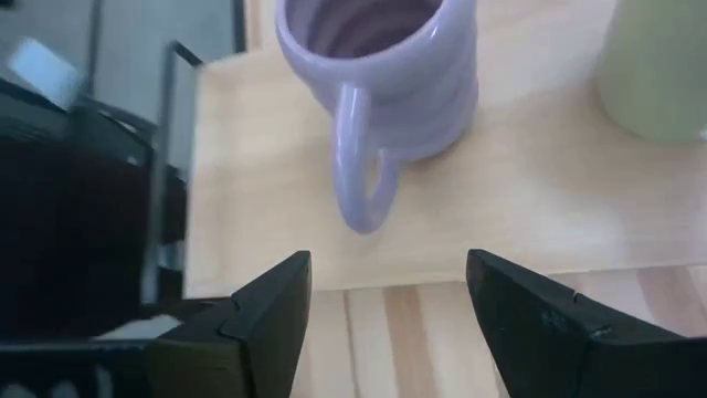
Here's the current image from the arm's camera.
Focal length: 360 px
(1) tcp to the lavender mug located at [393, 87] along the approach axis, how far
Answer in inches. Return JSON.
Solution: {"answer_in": 2.4}
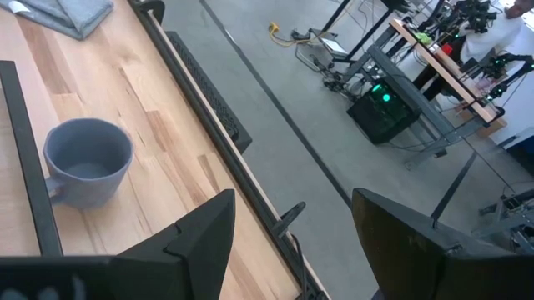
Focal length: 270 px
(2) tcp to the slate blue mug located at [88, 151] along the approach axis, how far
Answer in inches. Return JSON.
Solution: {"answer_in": 9.4}
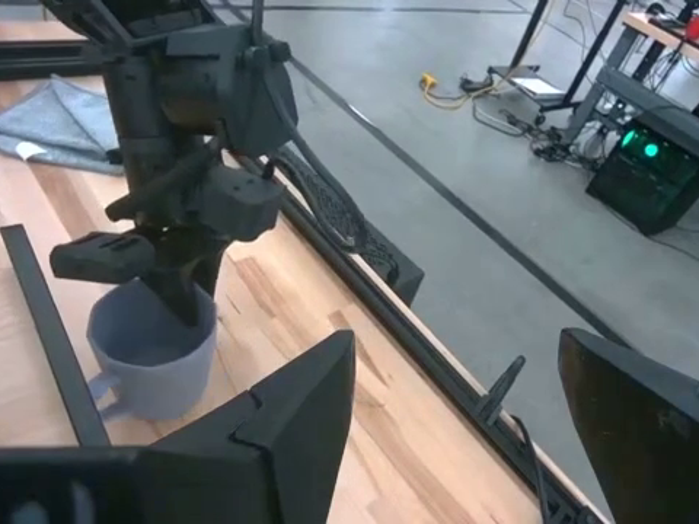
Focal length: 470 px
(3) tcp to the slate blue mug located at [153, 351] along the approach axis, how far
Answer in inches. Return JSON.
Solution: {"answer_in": 10.1}
